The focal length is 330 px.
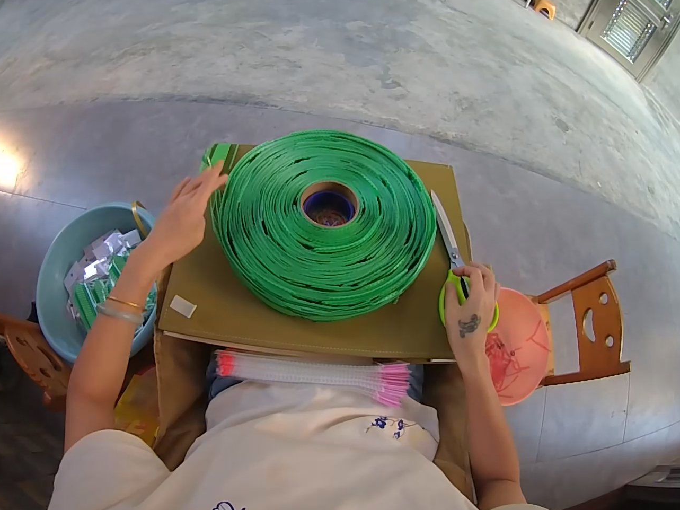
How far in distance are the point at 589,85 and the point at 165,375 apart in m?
3.102

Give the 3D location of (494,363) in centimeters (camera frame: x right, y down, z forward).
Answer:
(35.7, 24.8, 65.6)

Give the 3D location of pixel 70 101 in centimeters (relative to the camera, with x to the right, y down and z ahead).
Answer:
(-146.1, -84.8, 117.7)

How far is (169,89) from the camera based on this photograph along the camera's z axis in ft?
4.053

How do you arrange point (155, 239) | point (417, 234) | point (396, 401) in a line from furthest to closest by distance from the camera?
point (417, 234)
point (396, 401)
point (155, 239)

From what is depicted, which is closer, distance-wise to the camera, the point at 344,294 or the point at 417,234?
the point at 344,294

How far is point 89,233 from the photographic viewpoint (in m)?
0.583

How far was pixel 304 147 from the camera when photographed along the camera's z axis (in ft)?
1.608

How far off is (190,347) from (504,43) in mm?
2499

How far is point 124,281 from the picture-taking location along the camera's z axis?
31.0cm

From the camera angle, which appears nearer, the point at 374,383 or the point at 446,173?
the point at 374,383

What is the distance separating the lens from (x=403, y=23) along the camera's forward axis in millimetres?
1620

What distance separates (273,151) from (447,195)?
301 mm

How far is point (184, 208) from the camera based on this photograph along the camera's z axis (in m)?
0.354

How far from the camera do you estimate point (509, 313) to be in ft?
2.221

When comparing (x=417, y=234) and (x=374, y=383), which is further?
(x=417, y=234)

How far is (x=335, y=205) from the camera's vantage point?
51.4 cm

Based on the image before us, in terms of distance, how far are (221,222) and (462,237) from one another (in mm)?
369

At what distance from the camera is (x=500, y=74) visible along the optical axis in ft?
5.151

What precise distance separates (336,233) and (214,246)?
16.8 centimetres

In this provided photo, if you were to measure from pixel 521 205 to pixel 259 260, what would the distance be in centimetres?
119.0

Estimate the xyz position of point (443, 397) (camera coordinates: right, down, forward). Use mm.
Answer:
(165, 220, 453)

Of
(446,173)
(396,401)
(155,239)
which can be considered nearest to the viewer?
(155,239)
